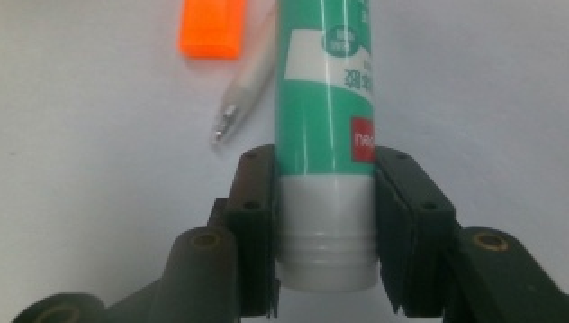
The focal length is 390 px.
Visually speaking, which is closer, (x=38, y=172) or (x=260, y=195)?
(x=260, y=195)

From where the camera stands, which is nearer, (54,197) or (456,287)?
(456,287)

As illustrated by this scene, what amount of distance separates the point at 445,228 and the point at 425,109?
0.09m

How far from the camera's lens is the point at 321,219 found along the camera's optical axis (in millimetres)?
74

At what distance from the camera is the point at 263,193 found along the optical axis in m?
0.07

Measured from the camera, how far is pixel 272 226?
69 millimetres

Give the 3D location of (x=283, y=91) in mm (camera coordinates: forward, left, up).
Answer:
(80, 0, 14)

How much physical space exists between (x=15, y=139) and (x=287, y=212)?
0.450 feet

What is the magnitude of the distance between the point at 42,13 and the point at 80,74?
1.44 inches

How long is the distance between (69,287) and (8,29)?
0.375 ft

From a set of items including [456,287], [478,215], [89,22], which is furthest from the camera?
[89,22]

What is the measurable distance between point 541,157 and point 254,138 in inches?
4.11

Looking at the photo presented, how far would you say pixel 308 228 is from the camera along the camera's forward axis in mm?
74

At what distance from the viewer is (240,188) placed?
2.91 inches

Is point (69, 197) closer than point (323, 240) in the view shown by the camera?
No

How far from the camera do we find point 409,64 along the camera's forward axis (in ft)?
0.49

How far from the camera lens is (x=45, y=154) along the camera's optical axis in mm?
155

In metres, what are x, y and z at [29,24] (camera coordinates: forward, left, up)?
(0.169, 0.111, 0.060)

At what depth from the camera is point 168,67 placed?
15.9cm

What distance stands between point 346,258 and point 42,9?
6.85 inches

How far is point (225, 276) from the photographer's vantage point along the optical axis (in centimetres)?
5.8

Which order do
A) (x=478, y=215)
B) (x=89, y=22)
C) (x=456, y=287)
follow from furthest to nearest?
1. (x=89, y=22)
2. (x=478, y=215)
3. (x=456, y=287)

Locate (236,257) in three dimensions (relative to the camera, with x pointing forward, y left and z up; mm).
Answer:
(63, 8, -15)
